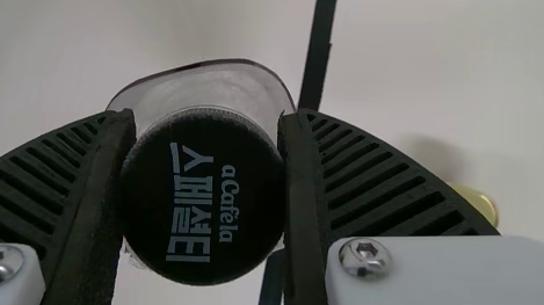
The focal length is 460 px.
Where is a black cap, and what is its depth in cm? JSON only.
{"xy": [202, 176], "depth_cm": 9.8}
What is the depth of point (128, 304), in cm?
35.5
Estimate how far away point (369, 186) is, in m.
0.087
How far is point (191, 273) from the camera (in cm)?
10.1
